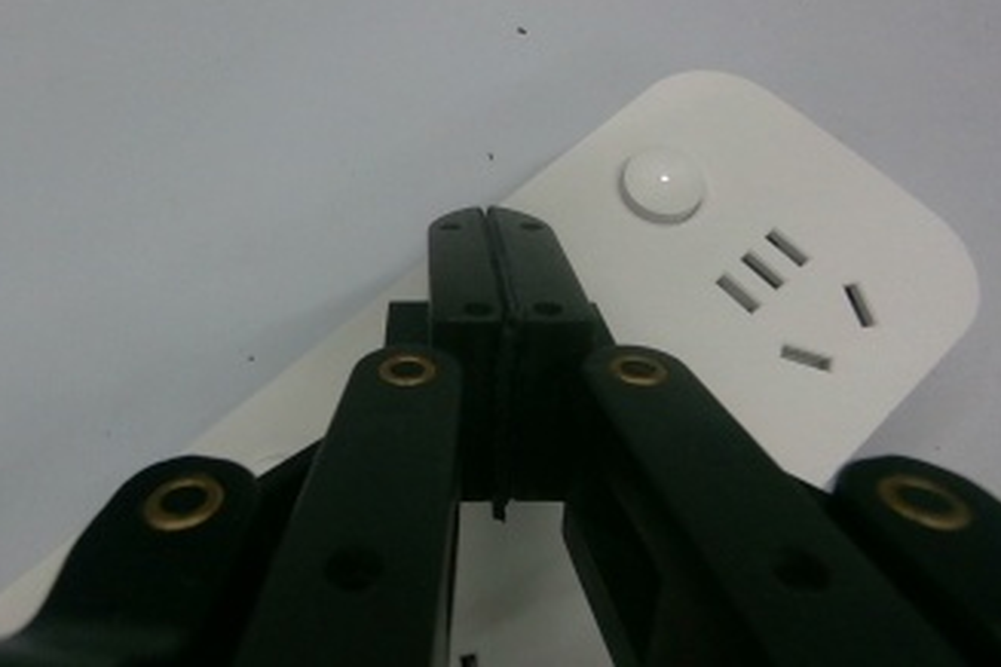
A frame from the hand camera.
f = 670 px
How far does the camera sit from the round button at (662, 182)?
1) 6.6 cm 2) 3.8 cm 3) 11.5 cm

3

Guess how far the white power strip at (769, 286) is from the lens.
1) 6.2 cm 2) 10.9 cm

2

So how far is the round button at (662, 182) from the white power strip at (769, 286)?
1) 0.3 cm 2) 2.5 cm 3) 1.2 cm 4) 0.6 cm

2

